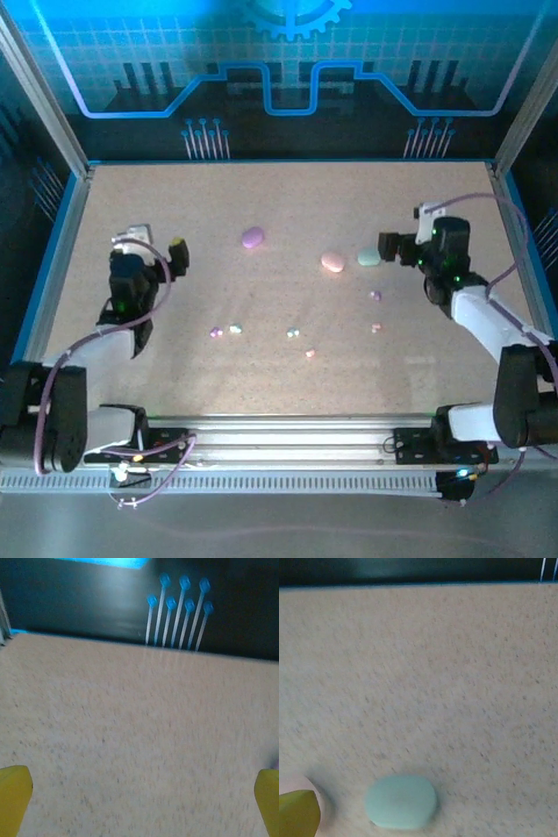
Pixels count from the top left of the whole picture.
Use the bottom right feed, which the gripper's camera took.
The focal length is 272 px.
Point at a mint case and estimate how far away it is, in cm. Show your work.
Location: (401, 802)
Opposite edges: (365, 802), (437, 802)
Apparent span = 437 - 365 = 72 px
Actual span: about 5.8 cm
Distance = focal length * actual span / apparent span = 272 * 5.8 / 72 = 21.9 cm
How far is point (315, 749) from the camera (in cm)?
27.8
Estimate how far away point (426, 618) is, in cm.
37.5
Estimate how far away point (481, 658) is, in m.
0.323
